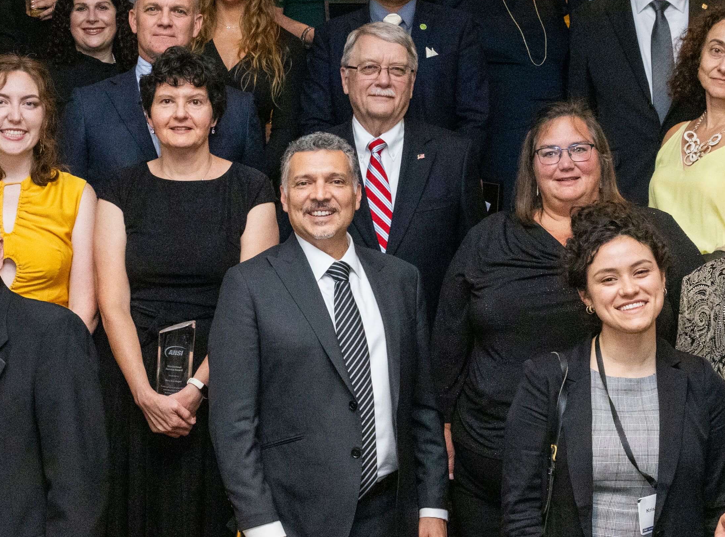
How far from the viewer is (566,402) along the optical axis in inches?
113

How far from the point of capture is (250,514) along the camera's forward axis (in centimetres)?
298

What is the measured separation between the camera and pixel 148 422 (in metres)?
3.40

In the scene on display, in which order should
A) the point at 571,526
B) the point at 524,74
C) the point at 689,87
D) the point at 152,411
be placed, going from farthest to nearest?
the point at 524,74, the point at 689,87, the point at 152,411, the point at 571,526

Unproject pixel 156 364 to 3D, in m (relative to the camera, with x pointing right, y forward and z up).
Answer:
(-0.55, 3.39, -0.26)

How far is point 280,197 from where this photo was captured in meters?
3.80

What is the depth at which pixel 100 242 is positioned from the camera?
11.4 feet

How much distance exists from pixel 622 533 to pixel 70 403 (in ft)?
4.24

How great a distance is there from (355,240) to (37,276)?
36.7 inches

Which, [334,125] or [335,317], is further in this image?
[334,125]

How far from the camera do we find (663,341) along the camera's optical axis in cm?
308

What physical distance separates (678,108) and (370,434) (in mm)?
1711

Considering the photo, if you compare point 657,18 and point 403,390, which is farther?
point 657,18

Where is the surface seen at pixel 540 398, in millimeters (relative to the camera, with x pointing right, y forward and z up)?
(403, 2888, -294)

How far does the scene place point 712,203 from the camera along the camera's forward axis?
3.68 meters

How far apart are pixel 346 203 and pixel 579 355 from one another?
703mm

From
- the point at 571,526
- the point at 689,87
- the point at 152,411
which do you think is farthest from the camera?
the point at 689,87

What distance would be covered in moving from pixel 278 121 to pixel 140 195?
924 millimetres

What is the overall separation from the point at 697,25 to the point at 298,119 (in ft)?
4.34

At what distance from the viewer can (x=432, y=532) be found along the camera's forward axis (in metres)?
3.19

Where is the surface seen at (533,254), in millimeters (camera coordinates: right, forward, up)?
(449, 3355, 38)

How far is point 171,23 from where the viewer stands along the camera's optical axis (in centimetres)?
409
